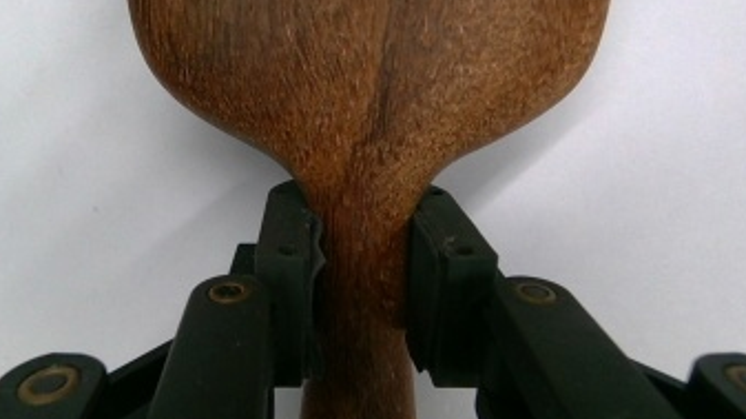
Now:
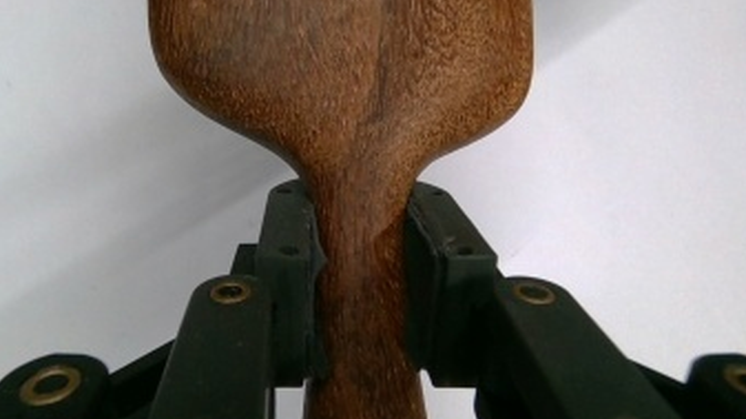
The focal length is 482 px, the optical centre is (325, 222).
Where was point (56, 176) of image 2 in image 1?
[7, 42]
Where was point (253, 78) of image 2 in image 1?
moved
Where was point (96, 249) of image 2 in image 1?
[88, 147]
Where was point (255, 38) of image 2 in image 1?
moved
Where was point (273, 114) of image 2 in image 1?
moved
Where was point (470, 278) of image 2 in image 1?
on the gripper
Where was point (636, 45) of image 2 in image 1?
out of view
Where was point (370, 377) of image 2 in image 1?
moved
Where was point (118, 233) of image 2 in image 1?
[113, 119]
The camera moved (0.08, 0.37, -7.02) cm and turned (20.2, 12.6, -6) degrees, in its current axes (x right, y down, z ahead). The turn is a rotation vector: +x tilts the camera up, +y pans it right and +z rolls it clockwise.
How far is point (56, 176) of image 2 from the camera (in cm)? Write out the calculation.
Same point in image 1: (7, 42)
Lens distortion: small
Without the rotation = (7, 42) rotated by (-20.2, -12.6, 6) degrees = (-120, 164)
Shift in x = -120 - 56 = -176 px
Pixels from centre = -120 - 325 = -445 px
Depth = (focal length * move right - pixels from centre * move ahead) / shift = (482 * 0.08 - (-445) * (-7.02)) / (-176) = (38.56 - 3123.9) / (-176) = -3085.34 / (-176) = 17.5 cm
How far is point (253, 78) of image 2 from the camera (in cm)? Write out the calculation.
Same point in image 1: it moved, so can't triangulate
Estimated depth ~ 8.7 cm
